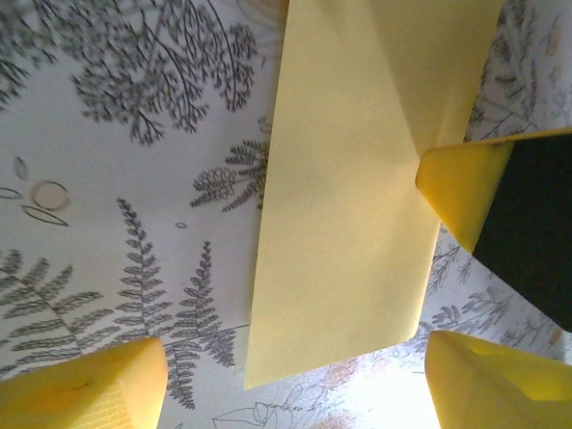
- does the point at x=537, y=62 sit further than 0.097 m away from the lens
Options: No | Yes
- Yes
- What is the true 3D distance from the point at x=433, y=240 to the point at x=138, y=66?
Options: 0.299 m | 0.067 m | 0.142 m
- 0.142 m
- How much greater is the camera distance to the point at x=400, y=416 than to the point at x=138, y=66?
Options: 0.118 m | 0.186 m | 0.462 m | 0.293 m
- 0.118 m
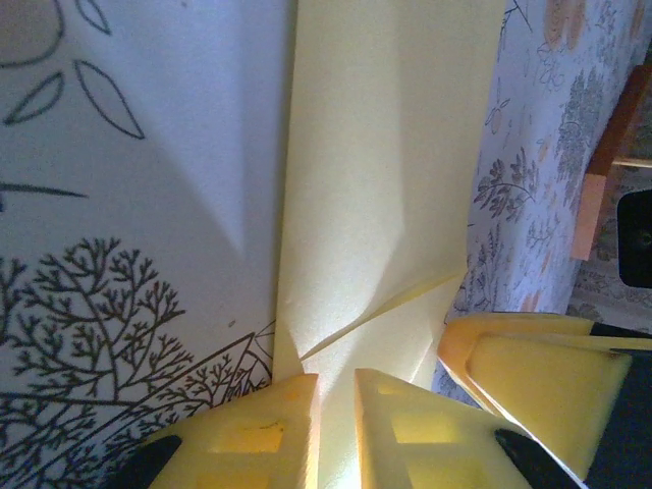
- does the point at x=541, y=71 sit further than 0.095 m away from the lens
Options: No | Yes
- Yes
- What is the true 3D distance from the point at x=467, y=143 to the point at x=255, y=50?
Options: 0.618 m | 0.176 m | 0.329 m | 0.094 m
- 0.094 m
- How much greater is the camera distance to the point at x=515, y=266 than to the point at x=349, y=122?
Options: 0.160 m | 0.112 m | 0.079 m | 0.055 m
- 0.160 m
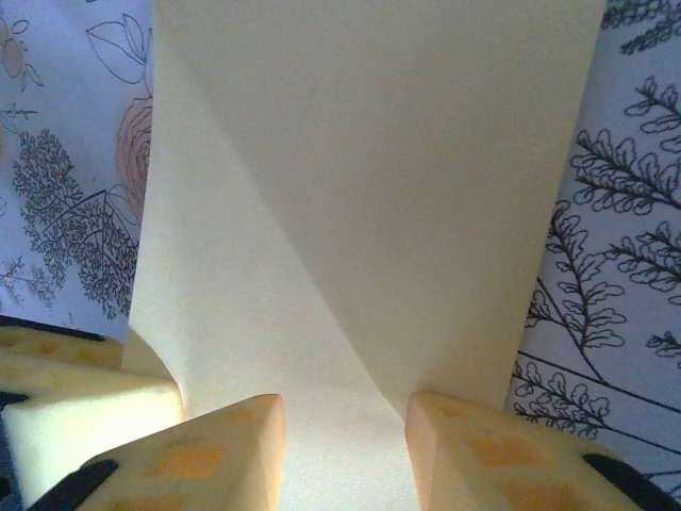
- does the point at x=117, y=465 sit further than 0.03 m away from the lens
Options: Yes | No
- Yes
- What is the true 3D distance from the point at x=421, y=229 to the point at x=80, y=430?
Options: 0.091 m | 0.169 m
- 0.091 m
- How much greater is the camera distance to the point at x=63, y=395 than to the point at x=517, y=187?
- 0.024 m.
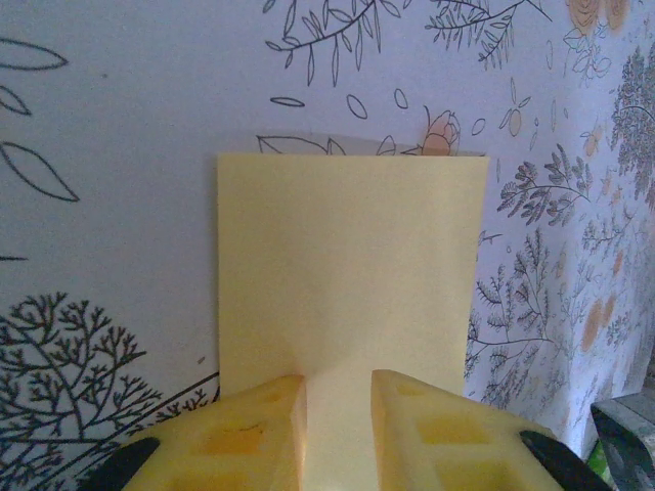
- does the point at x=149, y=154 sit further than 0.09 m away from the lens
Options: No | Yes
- No
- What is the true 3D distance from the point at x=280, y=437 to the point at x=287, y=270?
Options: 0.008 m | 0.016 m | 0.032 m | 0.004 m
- 0.032 m
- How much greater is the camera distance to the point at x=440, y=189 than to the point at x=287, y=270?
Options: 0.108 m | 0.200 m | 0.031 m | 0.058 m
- 0.031 m
